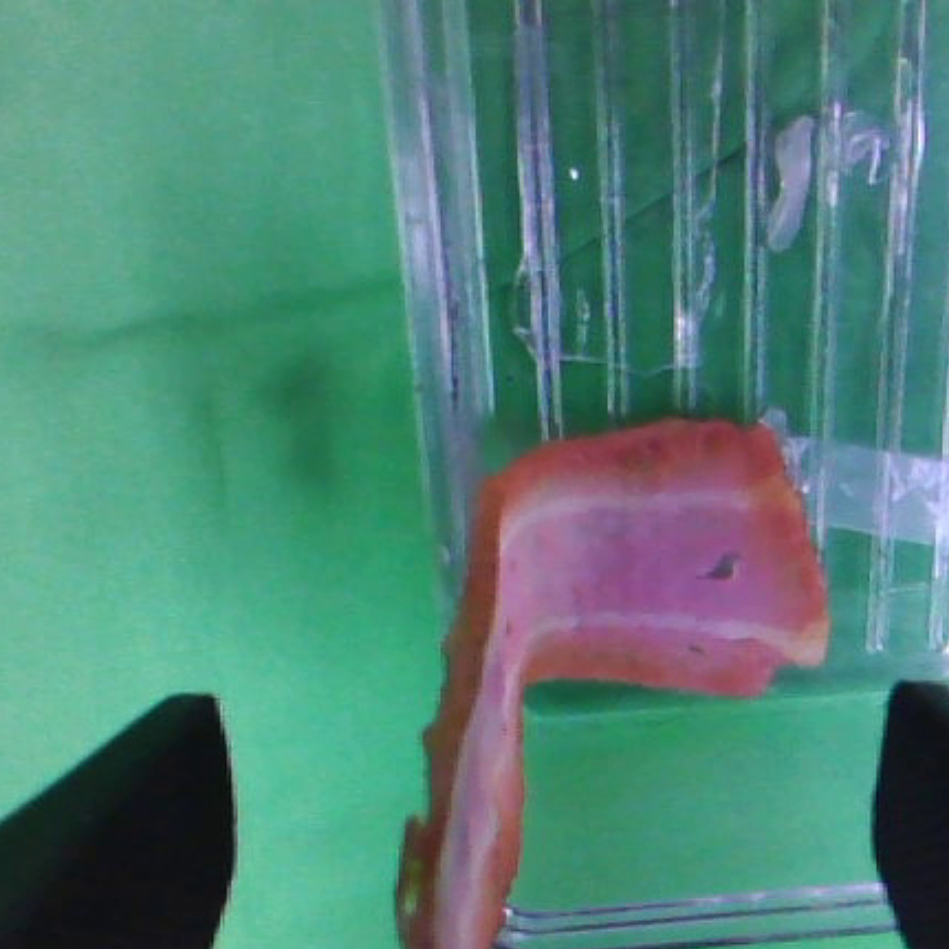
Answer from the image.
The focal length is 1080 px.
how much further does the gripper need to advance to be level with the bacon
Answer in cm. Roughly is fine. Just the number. 6
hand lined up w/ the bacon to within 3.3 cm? Yes
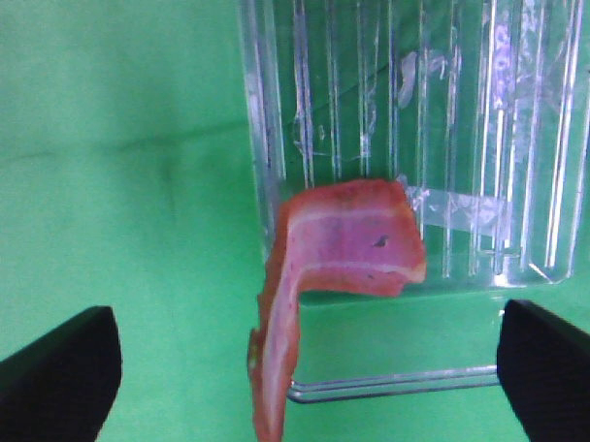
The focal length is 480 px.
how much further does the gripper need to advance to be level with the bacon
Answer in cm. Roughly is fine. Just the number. 7
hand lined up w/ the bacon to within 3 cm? Yes
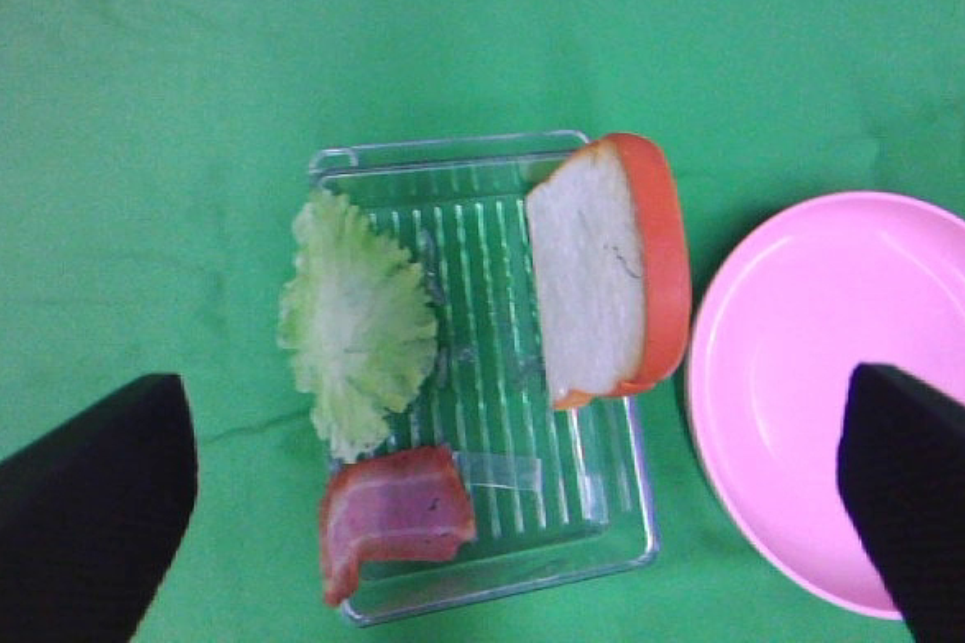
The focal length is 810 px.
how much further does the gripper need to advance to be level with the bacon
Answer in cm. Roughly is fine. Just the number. 20
